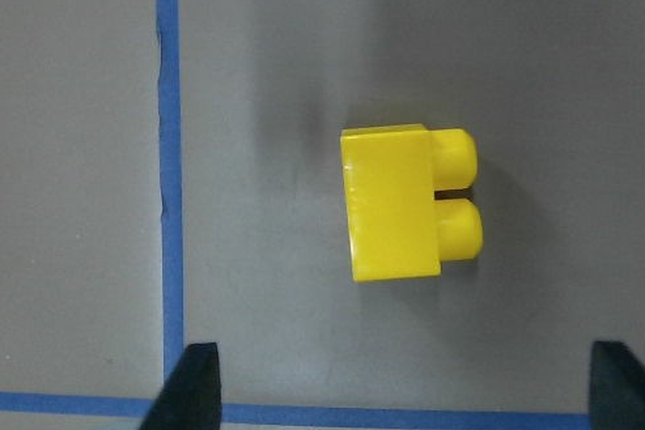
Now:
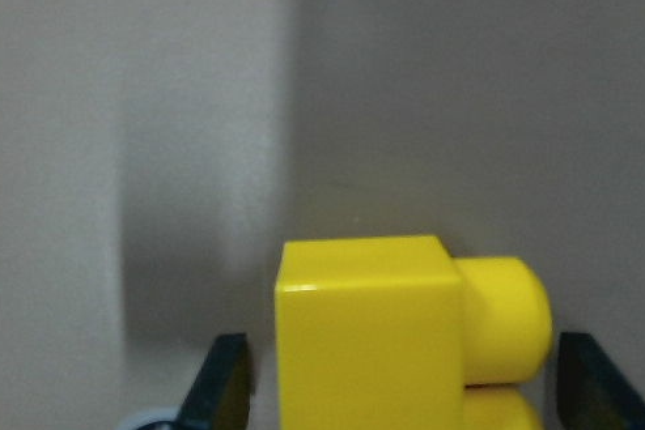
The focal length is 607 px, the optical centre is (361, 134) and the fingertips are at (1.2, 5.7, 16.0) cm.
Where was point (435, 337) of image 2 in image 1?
[418, 159]
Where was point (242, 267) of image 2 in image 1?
[321, 143]
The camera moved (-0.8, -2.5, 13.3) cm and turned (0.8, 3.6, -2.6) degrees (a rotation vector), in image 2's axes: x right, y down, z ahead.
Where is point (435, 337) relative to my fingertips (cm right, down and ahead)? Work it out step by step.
Match in image 1: (418, 159)
Lens distortion: small
With the camera's turn undone = (418, 159) rotated by (-0.8, -3.6, 2.6) degrees = (378, 169)
Parallax in y = 169 - 337 = -168 px
Pixels from centre = 169 - 134 = 35 px
Depth = (focal length * move down - pixels from centre * move ahead) / parallax = (607 * (-2.5) - 35 * 13.3) / (-168) = (-1517.5 - 465.5) / (-168) = -1983 / (-168) = 11.8 cm
Right of the camera = (x - centre x) * depth / focal length = (435 - 361) * 11.8 / 607 = 1.4 cm
Down from the camera = (y - centre y) * depth / focal length = (337 - 134) * 11.8 / 607 = 3.9 cm
From the fingertips = (right, down, depth) - fingertips = (1.4, 3.9, 11.8) - (1.2, 5.7, 16.0) = (0.2, -1.8, -4.2) cm
Between the fingers? no
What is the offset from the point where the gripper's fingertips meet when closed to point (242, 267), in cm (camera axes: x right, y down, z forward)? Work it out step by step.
Match in image 1: (321, 143)
Lens distortion: small
With the camera's turn undone = (321, 143) rotated by (-0.8, -3.6, 2.6) degrees = (282, 149)
Parallax in y = 149 - 267 = -118 px
Pixels from centre = 149 - 134 = 15 px
Depth = (focal length * move down - pixels from centre * move ahead) / parallax = (607 * (-2.5) - 15 * 13.3) / (-118) = (-1517.5 - 199.5) / (-118) = -1717 / (-118) = 14.6 cm
Right of the camera = (x - centre x) * depth / focal length = (242 - 361) * 14.6 / 607 = -2.9 cm
Down from the camera = (y - centre y) * depth / focal length = (267 - 134) * 14.6 / 607 = 3.2 cm
From the fingertips = (right, down, depth) - fingertips = (-2.9, 3.2, 14.6) - (1.2, 5.7, 16.0) = (-4.1, -2.5, -1.4) cm
Between the fingers? no
